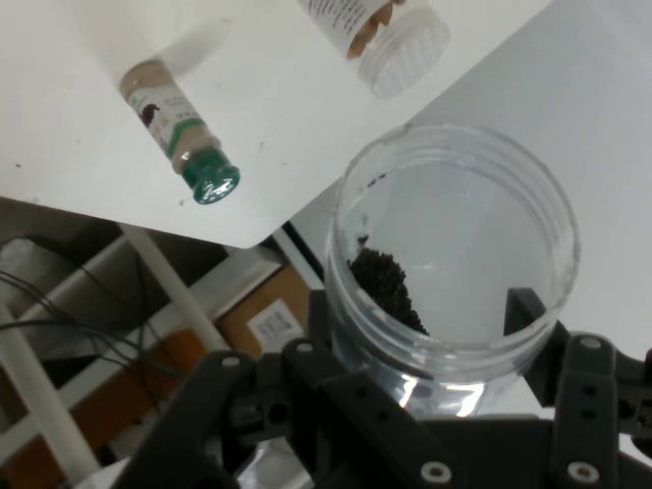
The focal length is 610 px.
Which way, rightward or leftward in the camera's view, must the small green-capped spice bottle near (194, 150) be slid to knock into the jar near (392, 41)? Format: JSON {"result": "rightward"}
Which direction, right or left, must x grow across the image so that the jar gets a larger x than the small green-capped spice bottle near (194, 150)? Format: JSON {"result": "right"}
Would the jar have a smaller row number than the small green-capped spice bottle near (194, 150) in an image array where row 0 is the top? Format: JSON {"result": "yes"}
